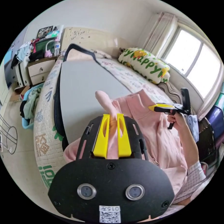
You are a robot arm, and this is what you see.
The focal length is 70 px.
Euclidean point column 133, row 69–point column 86, row 147 (millimeters): 1438
est. distance point column 89, row 68 to point column 106, row 55 (millimeters): 803
nearest pick (point column 62, row 115, point column 106, row 55): point column 62, row 115
